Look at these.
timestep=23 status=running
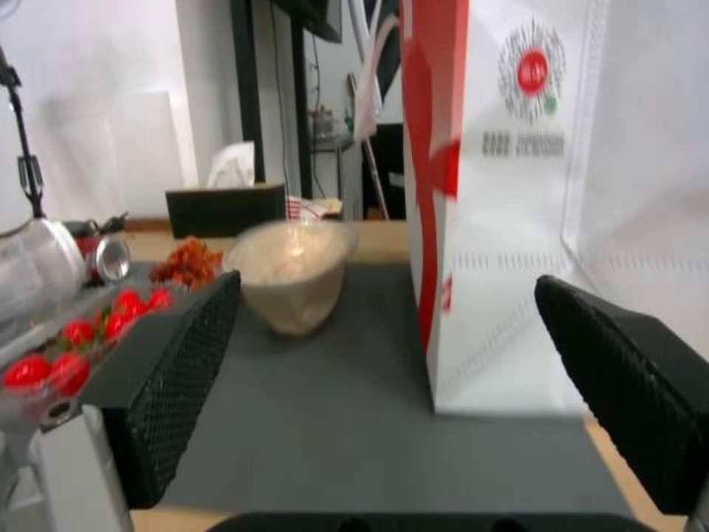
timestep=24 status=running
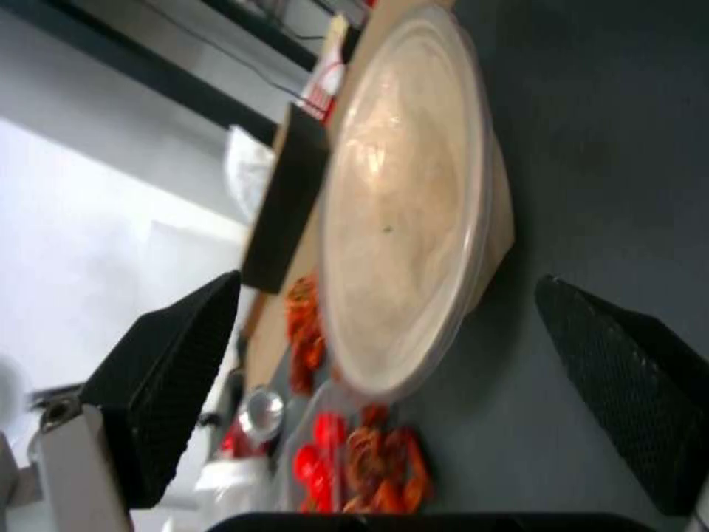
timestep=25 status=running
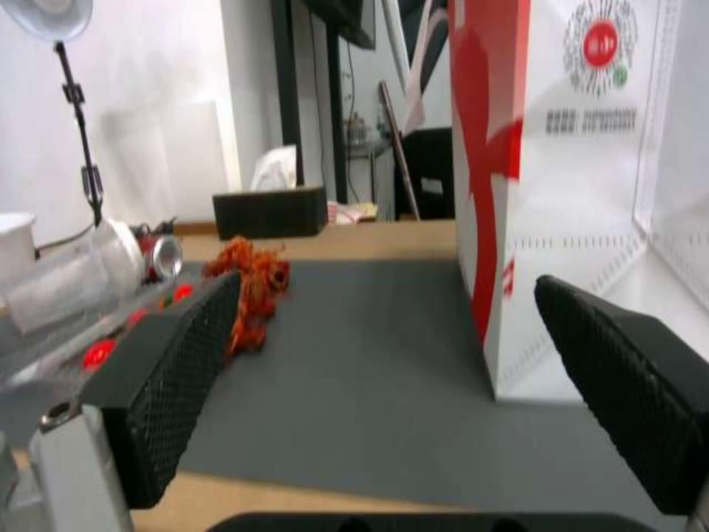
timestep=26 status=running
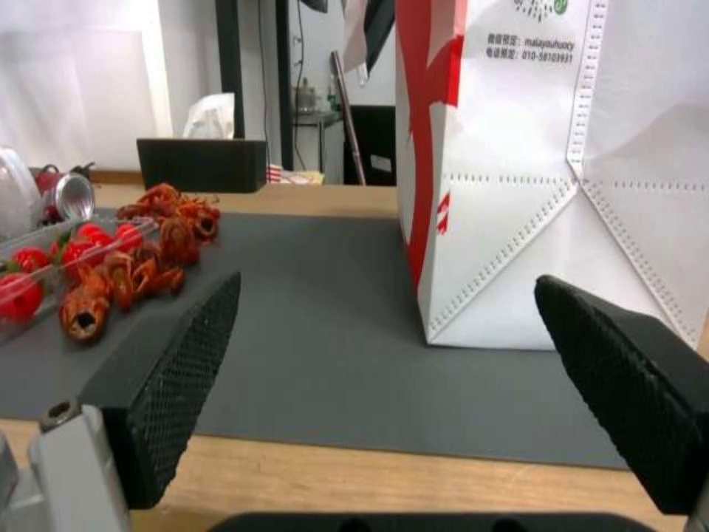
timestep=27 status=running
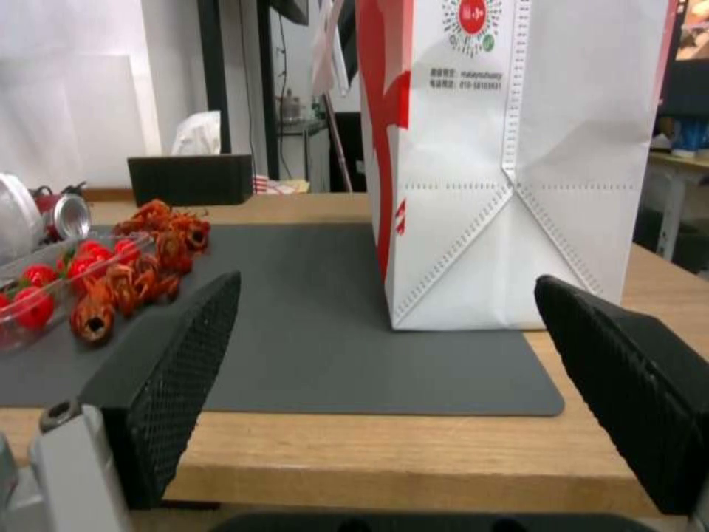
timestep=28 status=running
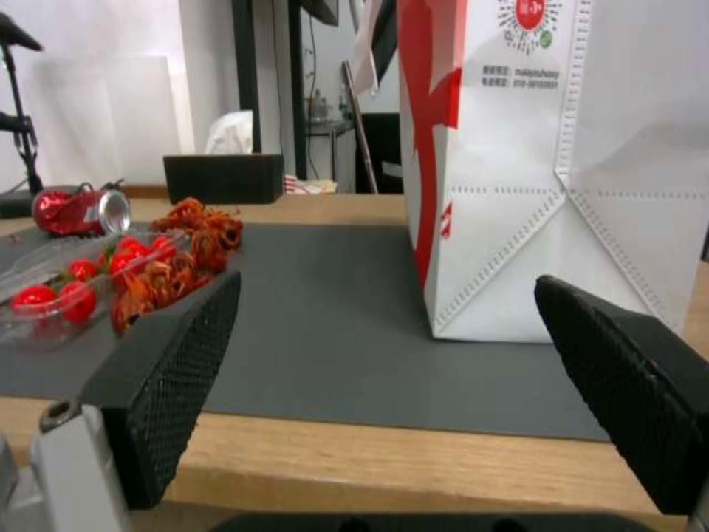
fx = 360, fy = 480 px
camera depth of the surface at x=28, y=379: 0.269 m
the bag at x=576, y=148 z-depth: 0.251 m
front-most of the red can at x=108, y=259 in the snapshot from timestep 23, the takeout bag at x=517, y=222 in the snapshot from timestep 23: The takeout bag
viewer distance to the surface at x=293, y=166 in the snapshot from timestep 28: 1.399 m
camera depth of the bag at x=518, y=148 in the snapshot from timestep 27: 0.270 m
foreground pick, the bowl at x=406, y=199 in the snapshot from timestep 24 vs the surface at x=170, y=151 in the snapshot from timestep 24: The bowl at x=406, y=199 in the snapshot from timestep 24
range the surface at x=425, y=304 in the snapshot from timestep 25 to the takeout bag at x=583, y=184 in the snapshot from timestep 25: 0.220 m
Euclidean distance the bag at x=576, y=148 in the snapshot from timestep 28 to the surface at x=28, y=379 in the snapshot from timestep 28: 0.424 m
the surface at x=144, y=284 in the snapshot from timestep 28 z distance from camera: 0.354 m
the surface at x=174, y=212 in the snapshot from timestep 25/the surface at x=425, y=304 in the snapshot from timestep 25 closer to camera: The surface at x=425, y=304 in the snapshot from timestep 25
